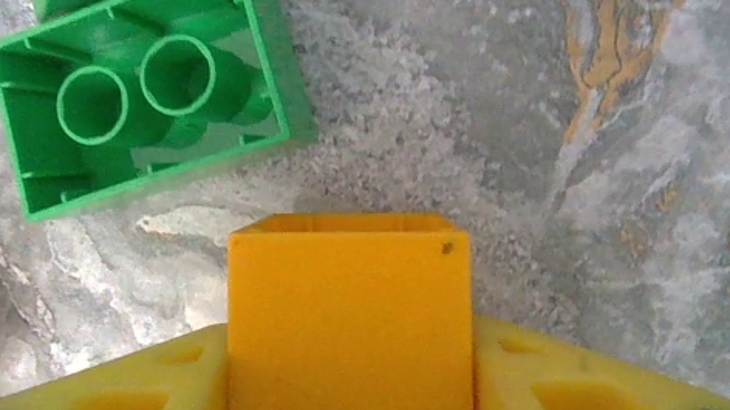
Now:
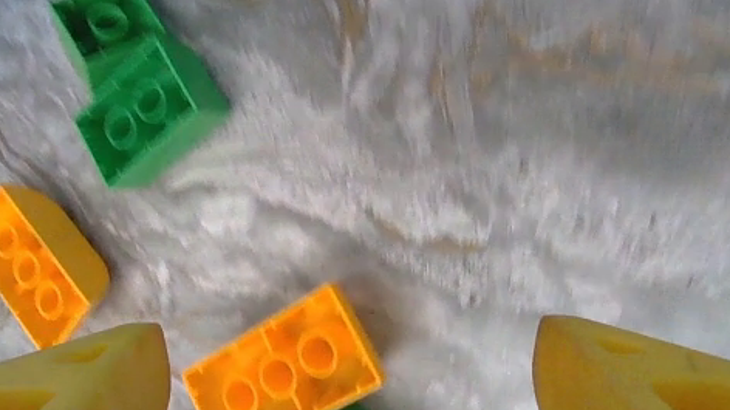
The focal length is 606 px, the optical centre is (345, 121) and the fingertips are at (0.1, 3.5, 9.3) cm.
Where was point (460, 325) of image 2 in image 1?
out of view
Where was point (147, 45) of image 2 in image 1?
out of view
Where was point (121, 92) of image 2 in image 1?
[116, 26]
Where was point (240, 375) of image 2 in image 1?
out of view
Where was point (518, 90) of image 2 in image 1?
out of view
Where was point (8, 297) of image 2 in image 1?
out of view
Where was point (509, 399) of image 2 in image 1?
out of view
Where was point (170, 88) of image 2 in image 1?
[229, 63]
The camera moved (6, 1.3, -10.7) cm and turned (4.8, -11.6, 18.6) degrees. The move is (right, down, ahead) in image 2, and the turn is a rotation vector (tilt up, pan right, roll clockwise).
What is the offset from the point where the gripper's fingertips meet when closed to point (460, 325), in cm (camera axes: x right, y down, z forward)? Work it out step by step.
Match in image 1: out of view, so can't triangulate
Depth ≈ 18.3 cm
Right of the camera = (x − centre x) × depth / focal length = (460 − 345) × 18.3 / 606 = 3.5 cm
Down from the camera = (y − centre y) × depth / focal length = (325 − 121) × 18.3 / 606 = 6.2 cm
Offset = (right, down, depth) − fingertips = (3.5, 6.2, 18.3) − (0.1, 3.5, 9.3) = (3.4, 2.7, 9.0) cm
Between the fingers? no
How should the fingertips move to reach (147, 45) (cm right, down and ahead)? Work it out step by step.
Match in image 1: out of view, so can't triangulate
Depth ≈ 21.0 cm
Right of the camera = (x − centre x) × depth / focal length = (147 − 345) × 21.0 / 606 = -6.9 cm
Down from the camera = (y − centre y) × depth / focal length = (45 − 121) × 21.0 / 606 = -2.6 cm
Offset = (right, down, depth) − fingertips = (-6.9, -2.6, 21.0) − (0.1, 3.5, 9.3) = (-7.0, -6.1, 11.7) cm
Between the fingers? no
